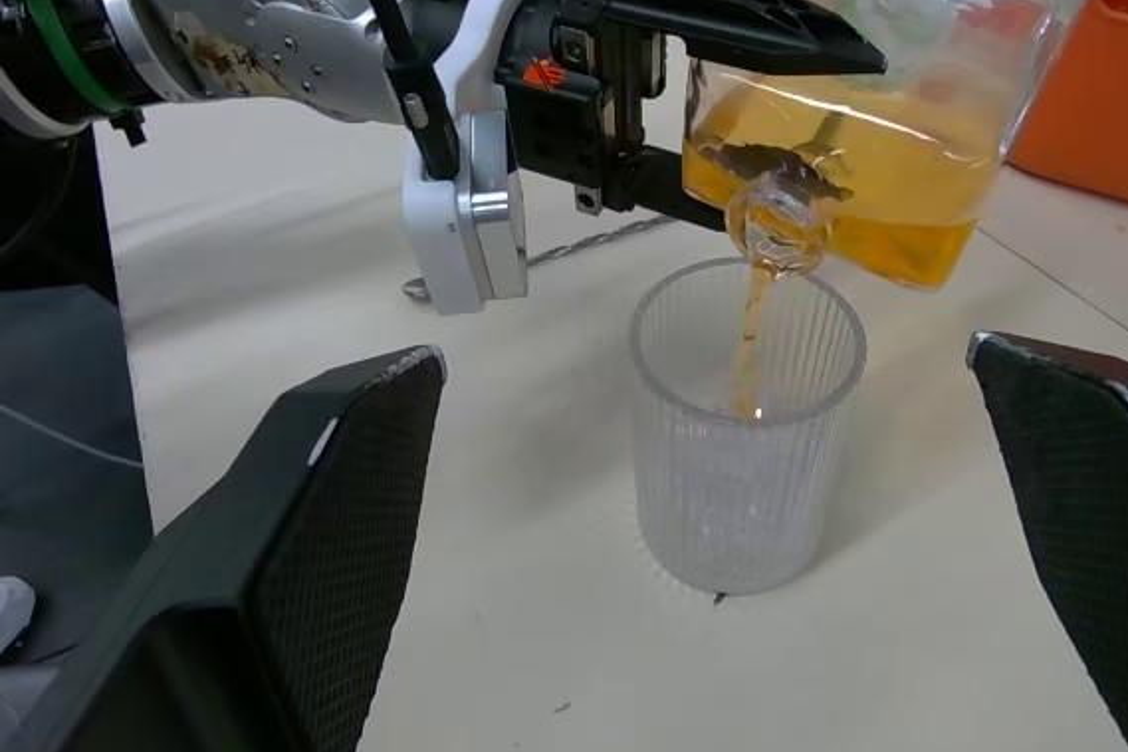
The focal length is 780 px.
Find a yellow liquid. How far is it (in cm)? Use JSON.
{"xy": [908, 163], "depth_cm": 20.0}
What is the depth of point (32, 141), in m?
0.281
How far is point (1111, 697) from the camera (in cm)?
7.5
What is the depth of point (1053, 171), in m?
0.419
